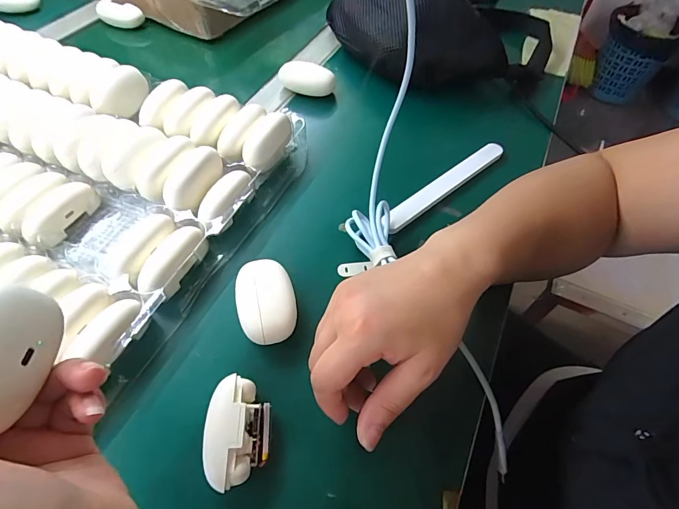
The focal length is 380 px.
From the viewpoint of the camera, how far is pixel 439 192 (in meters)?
0.375

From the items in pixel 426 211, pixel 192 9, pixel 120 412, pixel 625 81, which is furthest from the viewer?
pixel 625 81

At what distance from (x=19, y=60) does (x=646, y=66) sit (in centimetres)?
177.1

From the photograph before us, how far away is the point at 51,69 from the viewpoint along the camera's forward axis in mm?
416

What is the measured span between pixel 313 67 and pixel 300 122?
11.2 centimetres

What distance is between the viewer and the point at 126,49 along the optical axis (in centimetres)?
57.4

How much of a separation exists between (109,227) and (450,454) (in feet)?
1.091

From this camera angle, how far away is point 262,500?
0.768ft

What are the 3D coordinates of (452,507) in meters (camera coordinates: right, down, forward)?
(0.070, 0.156, 0.237)

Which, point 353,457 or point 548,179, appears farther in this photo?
point 548,179

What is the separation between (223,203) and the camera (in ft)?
1.090

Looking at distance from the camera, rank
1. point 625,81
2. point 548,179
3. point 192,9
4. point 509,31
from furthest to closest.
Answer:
point 625,81
point 509,31
point 192,9
point 548,179

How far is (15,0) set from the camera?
54.6 cm

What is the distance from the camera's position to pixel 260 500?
0.234m

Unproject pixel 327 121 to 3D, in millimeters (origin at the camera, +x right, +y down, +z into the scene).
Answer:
(-14, -157, 453)

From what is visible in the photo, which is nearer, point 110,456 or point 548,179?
point 110,456

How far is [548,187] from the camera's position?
0.304m

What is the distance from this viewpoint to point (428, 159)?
0.457m

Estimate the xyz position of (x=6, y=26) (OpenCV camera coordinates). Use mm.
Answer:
(-395, -270, 456)

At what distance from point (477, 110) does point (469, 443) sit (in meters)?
0.380

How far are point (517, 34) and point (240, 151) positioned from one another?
457mm

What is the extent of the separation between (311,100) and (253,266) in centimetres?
25.4
